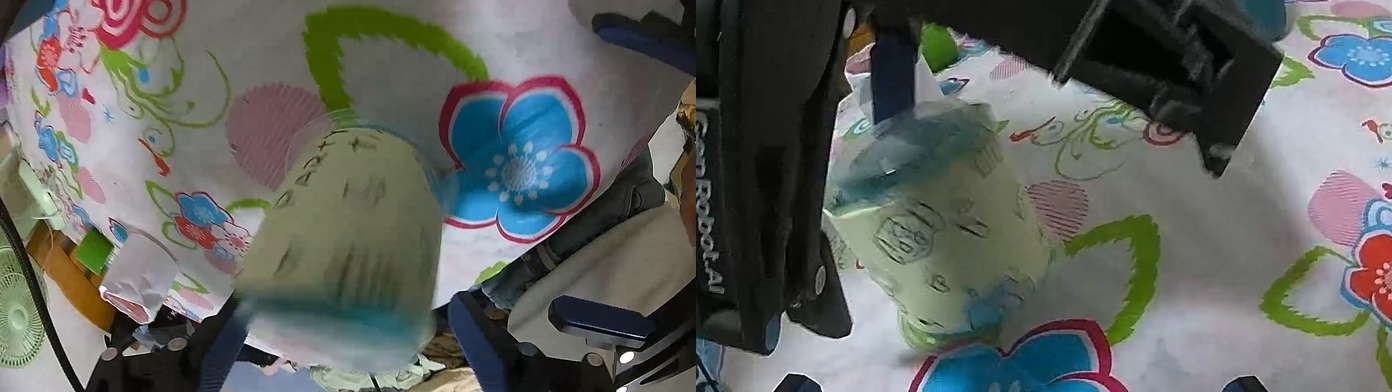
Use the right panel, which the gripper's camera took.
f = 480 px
- How far back from the lens is the cup near 947,243 in millimetres? Leave out the unit.
= 146
- How wide do my fingers need to spread to hold the cup near 947,243 in millimetres? Leave out the unit.
= 61
